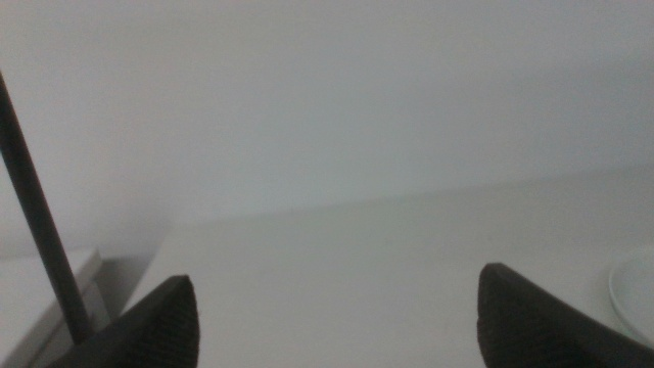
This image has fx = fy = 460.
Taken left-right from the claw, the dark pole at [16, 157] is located 0.25 meters left.
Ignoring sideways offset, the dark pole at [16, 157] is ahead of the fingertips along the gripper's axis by 0.26 meters.
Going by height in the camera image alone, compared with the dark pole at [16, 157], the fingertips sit lower.
